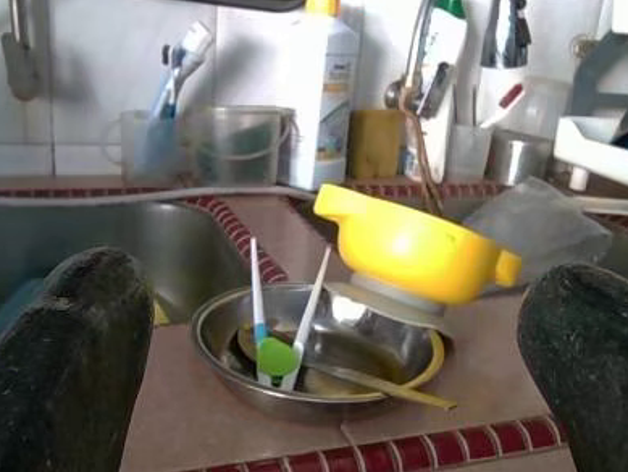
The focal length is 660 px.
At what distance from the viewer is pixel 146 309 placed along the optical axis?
0.103 metres

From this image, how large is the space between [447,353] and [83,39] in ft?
1.725

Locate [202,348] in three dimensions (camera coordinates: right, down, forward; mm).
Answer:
(-59, 59, 342)

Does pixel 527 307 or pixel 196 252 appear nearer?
pixel 527 307

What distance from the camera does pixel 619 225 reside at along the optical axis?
2.542 feet

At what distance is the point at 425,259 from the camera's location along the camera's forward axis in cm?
38.6

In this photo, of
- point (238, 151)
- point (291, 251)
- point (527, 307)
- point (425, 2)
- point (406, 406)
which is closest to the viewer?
point (527, 307)

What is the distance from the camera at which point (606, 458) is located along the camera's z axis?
0.080 metres

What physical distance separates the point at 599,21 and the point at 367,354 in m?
0.761

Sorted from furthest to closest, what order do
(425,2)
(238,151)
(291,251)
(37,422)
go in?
(425,2) > (238,151) > (291,251) > (37,422)

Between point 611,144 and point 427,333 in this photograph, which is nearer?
point 427,333

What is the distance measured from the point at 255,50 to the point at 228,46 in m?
0.034

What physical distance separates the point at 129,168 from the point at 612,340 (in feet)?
2.256

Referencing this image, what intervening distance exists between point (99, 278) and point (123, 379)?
0.047ft

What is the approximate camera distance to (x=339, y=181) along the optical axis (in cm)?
78.5

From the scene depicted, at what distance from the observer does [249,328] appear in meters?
0.390

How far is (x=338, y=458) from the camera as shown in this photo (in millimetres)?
312

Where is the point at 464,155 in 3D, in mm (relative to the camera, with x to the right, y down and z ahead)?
(196, -105, 862)

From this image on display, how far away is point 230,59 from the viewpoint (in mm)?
765

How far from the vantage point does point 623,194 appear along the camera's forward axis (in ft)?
2.739

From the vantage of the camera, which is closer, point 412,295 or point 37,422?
point 37,422

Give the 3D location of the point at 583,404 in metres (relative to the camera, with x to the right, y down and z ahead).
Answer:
(0.035, 0.022, 0.086)

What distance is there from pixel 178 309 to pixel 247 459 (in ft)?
1.456
